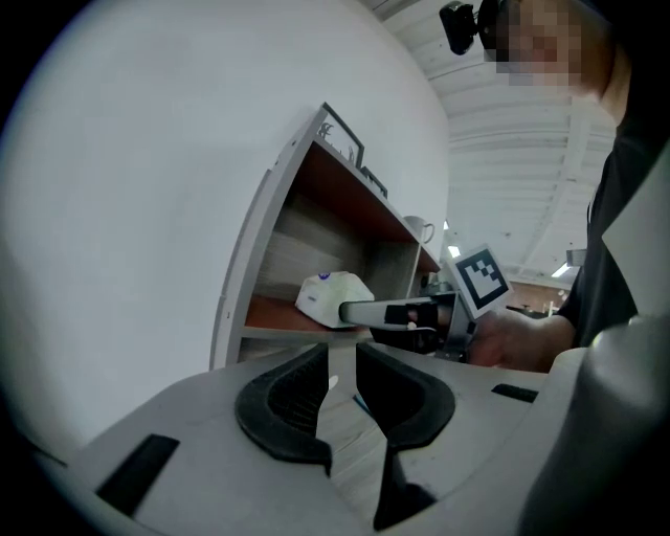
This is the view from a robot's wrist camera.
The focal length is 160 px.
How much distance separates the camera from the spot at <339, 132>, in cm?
Roughly 29 cm.
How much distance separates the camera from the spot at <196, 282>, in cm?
Roughly 19 cm.
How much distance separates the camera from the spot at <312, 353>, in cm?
Roughly 9 cm.
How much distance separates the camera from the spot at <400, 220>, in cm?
Roughly 27 cm.
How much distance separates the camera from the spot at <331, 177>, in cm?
Roughly 21 cm.
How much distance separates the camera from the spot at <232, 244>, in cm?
Roughly 22 cm.
